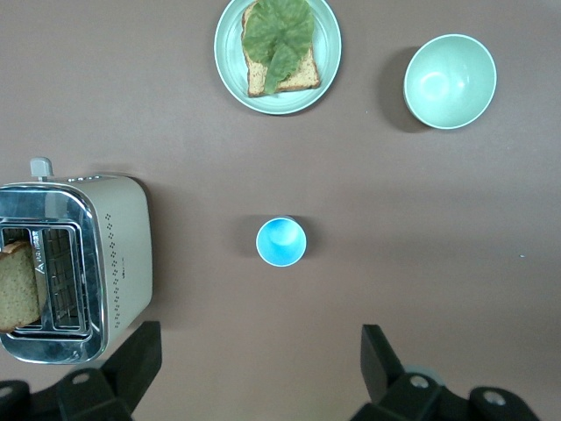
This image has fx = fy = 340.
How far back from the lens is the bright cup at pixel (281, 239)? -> I'd say 59.3 centimeters.
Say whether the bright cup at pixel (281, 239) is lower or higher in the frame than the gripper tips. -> In the frame, the bright cup at pixel (281, 239) appears higher than the gripper tips.
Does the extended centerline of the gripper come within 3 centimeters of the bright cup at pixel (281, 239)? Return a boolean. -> True
